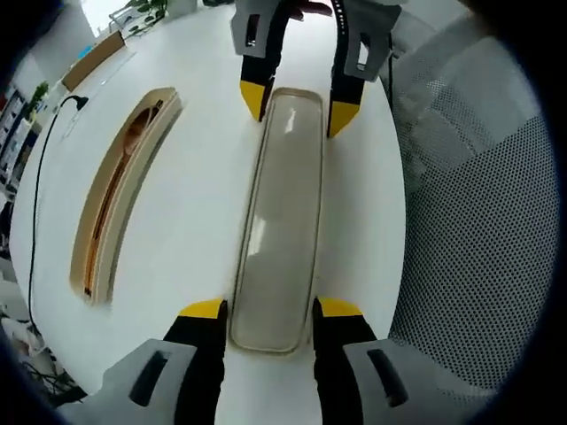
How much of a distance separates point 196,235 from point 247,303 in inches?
2.42

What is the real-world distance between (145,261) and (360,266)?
0.170 metres

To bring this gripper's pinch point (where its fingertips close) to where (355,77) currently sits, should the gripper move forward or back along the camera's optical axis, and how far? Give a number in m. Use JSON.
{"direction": "back", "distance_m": 0.033}

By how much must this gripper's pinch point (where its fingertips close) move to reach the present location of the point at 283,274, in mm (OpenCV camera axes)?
(8, -8, 0)

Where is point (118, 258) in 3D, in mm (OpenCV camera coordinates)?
(-143, 40, 121)

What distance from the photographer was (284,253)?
0.128 meters

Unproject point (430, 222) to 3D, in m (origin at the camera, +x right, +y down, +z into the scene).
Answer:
(0.148, 0.009, 0.134)

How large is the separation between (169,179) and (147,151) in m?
0.040

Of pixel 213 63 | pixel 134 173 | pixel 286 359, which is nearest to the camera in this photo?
pixel 286 359

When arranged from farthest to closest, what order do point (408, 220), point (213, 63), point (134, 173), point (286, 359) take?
1. point (213, 63)
2. point (408, 220)
3. point (134, 173)
4. point (286, 359)

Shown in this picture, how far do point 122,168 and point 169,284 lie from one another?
12.1 centimetres

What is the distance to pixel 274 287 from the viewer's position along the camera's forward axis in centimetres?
12.2

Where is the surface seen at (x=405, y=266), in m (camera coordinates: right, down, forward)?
(0.128, 0.052, 0.147)

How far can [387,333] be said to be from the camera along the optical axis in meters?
0.111

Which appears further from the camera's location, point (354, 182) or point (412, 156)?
point (412, 156)

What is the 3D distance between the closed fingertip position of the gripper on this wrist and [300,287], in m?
0.020

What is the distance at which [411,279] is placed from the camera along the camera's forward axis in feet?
0.439

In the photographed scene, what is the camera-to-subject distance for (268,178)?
0.143m

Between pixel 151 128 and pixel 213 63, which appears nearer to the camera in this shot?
pixel 151 128

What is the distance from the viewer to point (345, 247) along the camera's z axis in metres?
0.130

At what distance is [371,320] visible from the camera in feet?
0.379

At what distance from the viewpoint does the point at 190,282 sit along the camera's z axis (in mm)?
121

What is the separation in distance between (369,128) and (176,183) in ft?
0.630

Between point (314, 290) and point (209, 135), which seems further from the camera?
point (209, 135)

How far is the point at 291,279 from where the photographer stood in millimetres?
124

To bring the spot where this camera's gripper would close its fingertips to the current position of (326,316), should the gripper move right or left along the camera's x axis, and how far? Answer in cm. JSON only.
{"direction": "right", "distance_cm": 2.8}

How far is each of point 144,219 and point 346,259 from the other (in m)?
0.167
